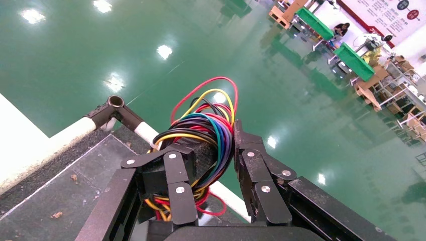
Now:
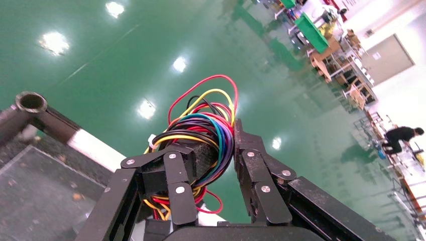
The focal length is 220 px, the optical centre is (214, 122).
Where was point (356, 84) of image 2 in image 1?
[414, 112]
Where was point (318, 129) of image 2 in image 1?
[369, 161]
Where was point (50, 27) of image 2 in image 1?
[116, 66]
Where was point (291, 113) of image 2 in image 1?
[335, 143]
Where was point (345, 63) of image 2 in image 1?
[397, 90]
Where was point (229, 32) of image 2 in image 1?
[267, 65]
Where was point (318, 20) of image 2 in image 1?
[360, 49]
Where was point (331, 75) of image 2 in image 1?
[380, 104]
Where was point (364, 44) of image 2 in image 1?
[418, 70]
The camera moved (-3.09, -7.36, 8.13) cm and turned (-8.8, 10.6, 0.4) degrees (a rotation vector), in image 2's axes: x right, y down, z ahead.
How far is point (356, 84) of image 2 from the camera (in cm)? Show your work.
Match in image 1: (414, 112)
Lens distortion: small
Without the rotation = (414, 112) rotated by (8.8, -10.6, -0.4) degrees = (352, 80)
Disparity in x = 352 - 356 = -4 px, too small to triangulate
Estimated depth ~ 583.3 cm
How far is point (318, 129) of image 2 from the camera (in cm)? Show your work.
Match in image 1: (369, 161)
Lens distortion: small
Without the rotation = (369, 161) rotated by (8.8, -10.6, -0.4) degrees = (313, 124)
Disparity in x = 313 - 318 = -5 px, too small to triangulate
Estimated depth ~ 352.1 cm
